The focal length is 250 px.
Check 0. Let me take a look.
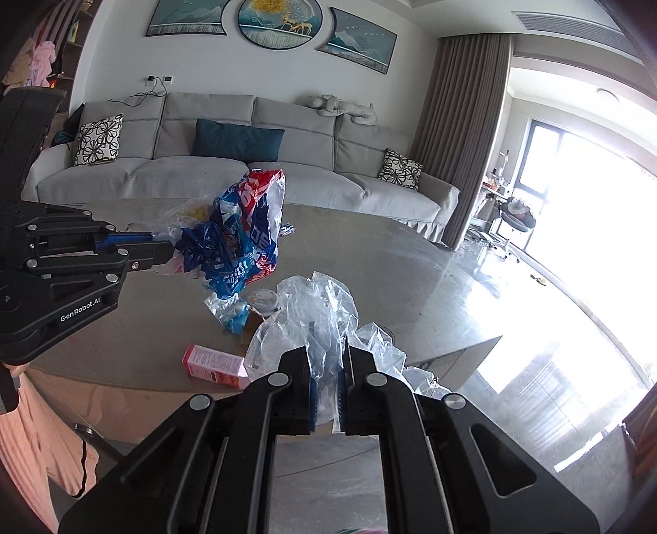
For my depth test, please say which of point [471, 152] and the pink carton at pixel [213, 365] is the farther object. Point [471, 152] is further.
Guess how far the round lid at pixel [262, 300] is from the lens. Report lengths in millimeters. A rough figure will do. Its depth is about 378 mm.
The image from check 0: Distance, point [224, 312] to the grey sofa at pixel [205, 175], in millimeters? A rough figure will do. Close to 1171 mm.
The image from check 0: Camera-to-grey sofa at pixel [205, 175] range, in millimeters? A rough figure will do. That's 1194 mm.
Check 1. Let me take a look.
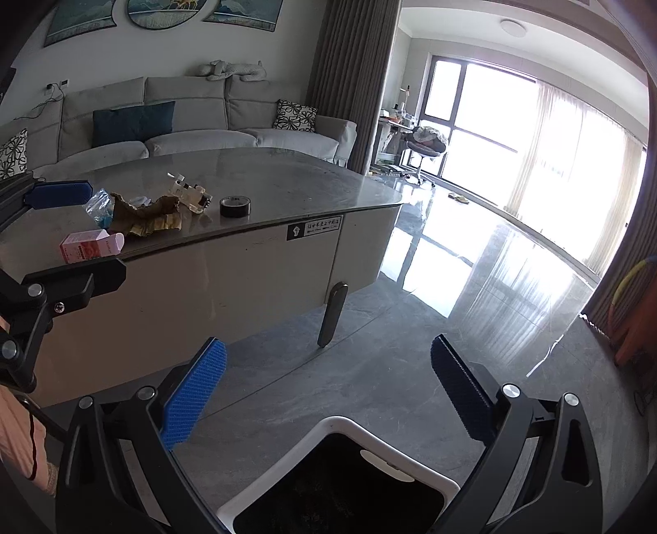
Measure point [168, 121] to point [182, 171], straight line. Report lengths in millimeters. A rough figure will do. About 1370 mm apart.
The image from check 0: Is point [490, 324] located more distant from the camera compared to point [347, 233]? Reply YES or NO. NO.
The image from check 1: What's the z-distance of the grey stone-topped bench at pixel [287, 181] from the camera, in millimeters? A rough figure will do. Roughly 538 mm.
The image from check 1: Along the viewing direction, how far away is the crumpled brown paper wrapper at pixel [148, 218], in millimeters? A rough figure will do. Depth: 271 mm.
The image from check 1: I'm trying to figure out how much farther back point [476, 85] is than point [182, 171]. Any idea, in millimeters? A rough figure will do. I'd say 1978 mm.
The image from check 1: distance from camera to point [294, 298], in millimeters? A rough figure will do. I'd estimate 500 mm.
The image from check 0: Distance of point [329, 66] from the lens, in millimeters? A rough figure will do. 1771 mm from the camera.
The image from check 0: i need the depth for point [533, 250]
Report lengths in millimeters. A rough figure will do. Somewhere near 2862 mm.
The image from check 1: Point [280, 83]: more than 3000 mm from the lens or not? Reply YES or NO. NO.
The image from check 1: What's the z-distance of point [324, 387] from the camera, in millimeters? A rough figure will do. Point [324, 387] sits about 578 mm away.
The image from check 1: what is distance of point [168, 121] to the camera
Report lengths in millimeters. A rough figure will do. Approximately 1305 mm.
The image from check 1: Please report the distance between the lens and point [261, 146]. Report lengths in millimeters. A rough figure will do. Maybe 1530 mm.
